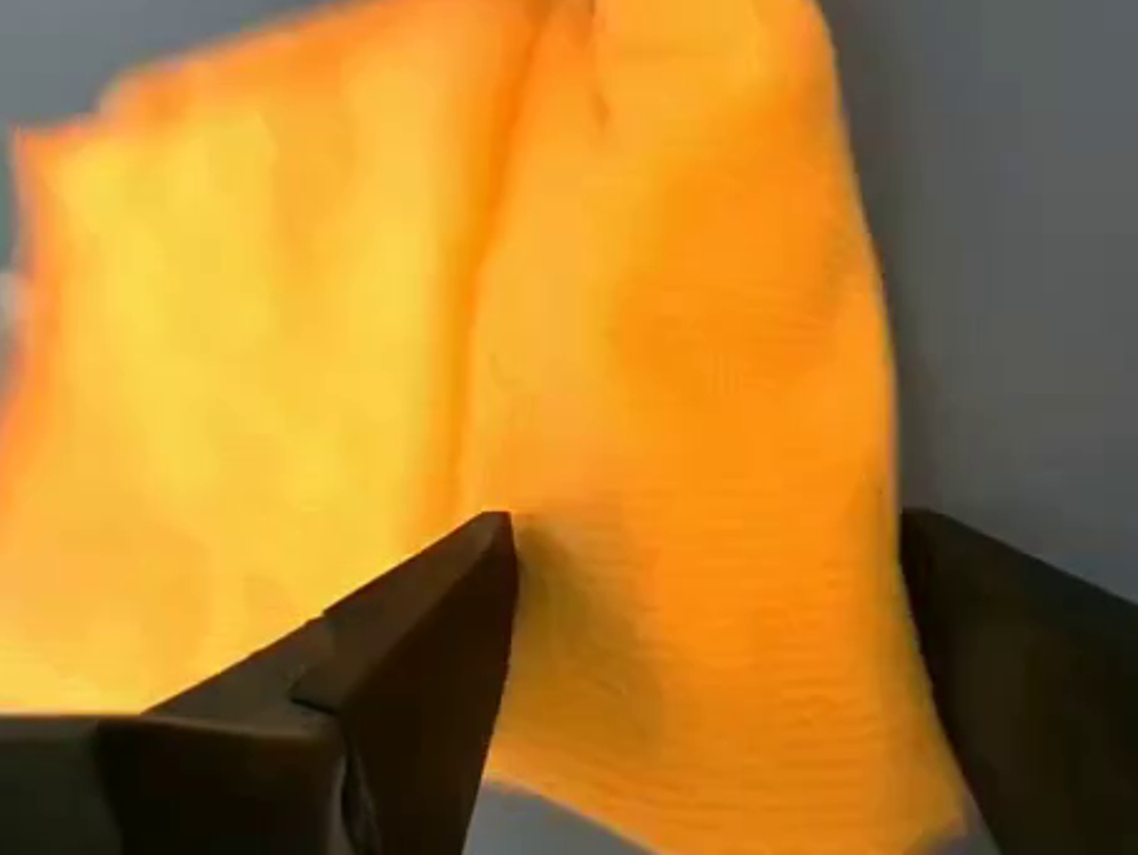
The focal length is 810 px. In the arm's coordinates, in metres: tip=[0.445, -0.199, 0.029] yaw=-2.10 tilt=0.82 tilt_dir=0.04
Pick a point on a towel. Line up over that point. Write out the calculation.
Towel: pixel (673, 404)
Going straight down, the gripper lands at: (703, 552)
Error right in the image ≈ -0.002 m
Error up in the image ≈ 0.020 m
Image right, in the arm's axes = (cos(yaw), sin(yaw)) = (cos(-2.10), sin(-2.10)) = (-0.505, -0.863)
Image up, in the arm's axes = (-sin(yaw), cos(yaw)) = (0.863, -0.505)
Move = error right * image right + error up * image up = -0.002 * (-0.505, -0.863) + 0.020 * (0.863, -0.505) = (0.018, -0.008) m
Target = tip + move = (0.445, -0.199) + (0.018, -0.008) = (0.463, -0.207) m
Length of the move = sqrt(0.018^2 + (-0.008)^2) = 0.01970 m
Lined up before moving (within 0.02 m)? 0.01970 < 0.02, so yes
